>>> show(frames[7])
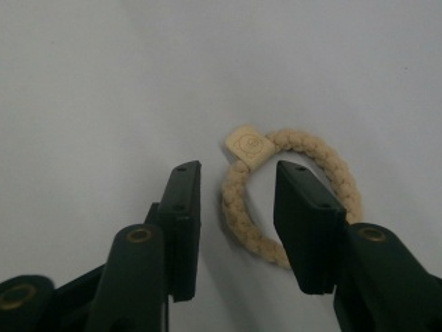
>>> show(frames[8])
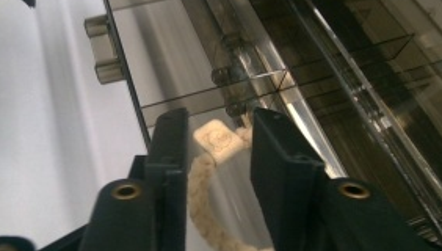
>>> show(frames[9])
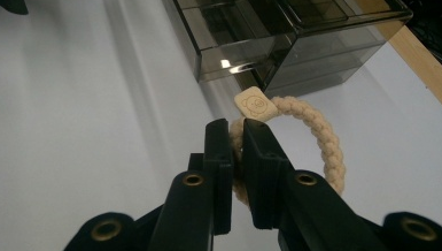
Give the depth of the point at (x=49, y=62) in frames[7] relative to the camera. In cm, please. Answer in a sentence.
The point at (x=49, y=62) in frames[7] appears at a camera distance of 12.6 cm.
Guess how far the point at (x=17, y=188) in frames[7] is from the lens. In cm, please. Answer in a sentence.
As far as I can tell, the point at (x=17, y=188) in frames[7] is 11.2 cm from the camera.
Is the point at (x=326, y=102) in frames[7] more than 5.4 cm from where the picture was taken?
yes
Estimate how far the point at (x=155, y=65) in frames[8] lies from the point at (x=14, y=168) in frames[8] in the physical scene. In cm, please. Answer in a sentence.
The distance of the point at (x=14, y=168) in frames[8] from the point at (x=155, y=65) in frames[8] is about 11.4 cm.
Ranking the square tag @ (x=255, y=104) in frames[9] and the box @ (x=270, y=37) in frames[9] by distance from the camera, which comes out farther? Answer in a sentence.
Of the square tag @ (x=255, y=104) in frames[9] and the box @ (x=270, y=37) in frames[9], the one farther from the camera is the box.
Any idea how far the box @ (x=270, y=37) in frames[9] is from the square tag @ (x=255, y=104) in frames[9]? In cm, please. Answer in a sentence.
Going straight from the box @ (x=270, y=37) in frames[9] to the square tag @ (x=255, y=104) in frames[9] covers 10.8 cm.
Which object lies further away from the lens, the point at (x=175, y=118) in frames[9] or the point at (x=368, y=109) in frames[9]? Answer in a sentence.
In terms of distance to the camera, between the point at (x=175, y=118) in frames[9] and the point at (x=368, y=109) in frames[9] the larger belongs to the point at (x=368, y=109) in frames[9].
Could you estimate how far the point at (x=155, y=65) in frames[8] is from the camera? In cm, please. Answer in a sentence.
The point at (x=155, y=65) in frames[8] lies at roughly 24.3 cm from the camera.
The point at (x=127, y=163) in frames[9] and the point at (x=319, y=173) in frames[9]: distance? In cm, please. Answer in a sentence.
Taking depth into account, the point at (x=127, y=163) in frames[9] and the point at (x=319, y=173) in frames[9] are 18.4 cm apart.
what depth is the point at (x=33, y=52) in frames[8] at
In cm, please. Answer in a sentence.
The range from the camera to the point at (x=33, y=52) in frames[8] is 23.1 cm.
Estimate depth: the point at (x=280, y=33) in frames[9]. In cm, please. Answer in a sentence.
The distance between the lens and the point at (x=280, y=33) in frames[9] is 18.6 cm.
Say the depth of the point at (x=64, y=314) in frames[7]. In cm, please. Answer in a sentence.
The distance between the lens and the point at (x=64, y=314) in frames[7] is 5.7 cm.
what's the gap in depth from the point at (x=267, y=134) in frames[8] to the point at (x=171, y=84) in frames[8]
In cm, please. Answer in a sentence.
The difference in camera distance, the point at (x=171, y=84) in frames[8] minus the point at (x=267, y=134) in frames[8], is 14.6 cm.
